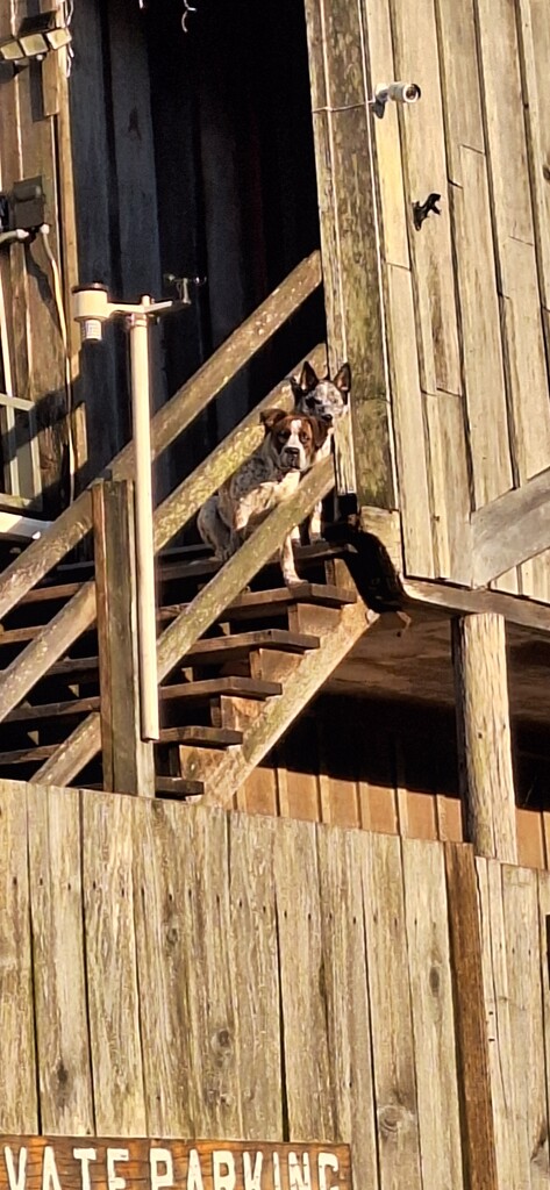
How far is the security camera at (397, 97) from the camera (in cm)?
1101.6
